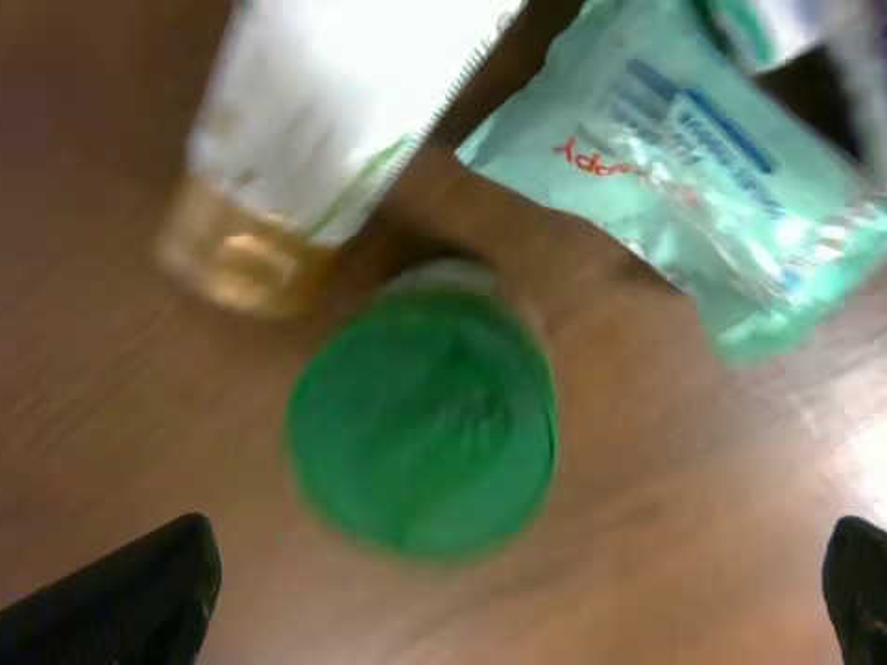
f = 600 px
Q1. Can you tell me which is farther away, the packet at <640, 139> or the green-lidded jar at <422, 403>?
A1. the packet

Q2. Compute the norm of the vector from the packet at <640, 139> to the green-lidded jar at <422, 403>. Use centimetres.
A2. approximately 9.3 cm

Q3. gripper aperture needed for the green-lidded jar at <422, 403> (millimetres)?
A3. approximately 65 mm

